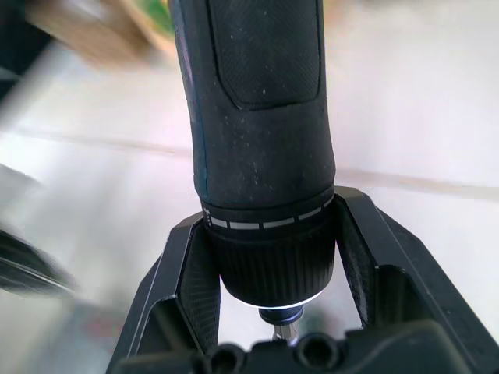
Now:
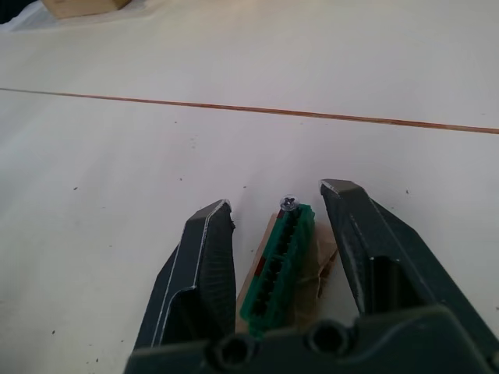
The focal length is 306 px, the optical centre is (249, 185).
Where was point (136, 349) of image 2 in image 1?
on the gripper
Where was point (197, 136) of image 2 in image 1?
hidden
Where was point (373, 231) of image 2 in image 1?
on the gripper
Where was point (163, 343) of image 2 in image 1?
on the gripper
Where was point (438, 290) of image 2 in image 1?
on the gripper
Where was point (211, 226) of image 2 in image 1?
on the gripper
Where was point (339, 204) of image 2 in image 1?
on the gripper
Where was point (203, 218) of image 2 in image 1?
on the gripper
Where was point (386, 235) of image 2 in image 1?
on the gripper
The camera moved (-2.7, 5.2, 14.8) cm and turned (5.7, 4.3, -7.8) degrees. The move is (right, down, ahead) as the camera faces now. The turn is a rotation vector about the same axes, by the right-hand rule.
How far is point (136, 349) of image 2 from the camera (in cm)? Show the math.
In image 1: it moves with the camera, so can't triangulate
Estimated depth ≈ 5.7 cm
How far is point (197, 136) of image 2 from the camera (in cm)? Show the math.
In image 1: hidden, so can't triangulate
Estimated depth ≈ 17.7 cm
